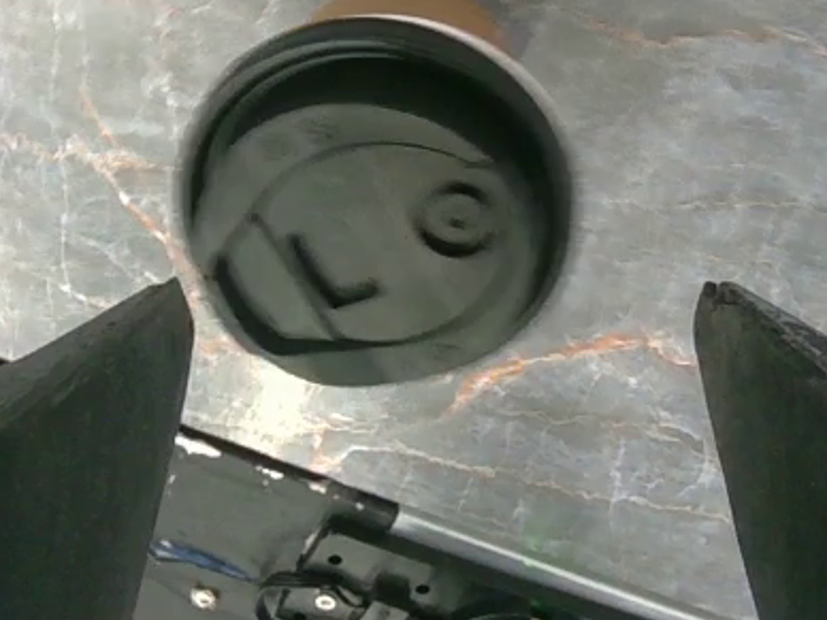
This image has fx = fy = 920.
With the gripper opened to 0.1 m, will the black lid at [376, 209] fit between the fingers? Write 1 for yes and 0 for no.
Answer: 1
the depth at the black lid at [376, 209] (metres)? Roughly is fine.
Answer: Close to 0.19 m.
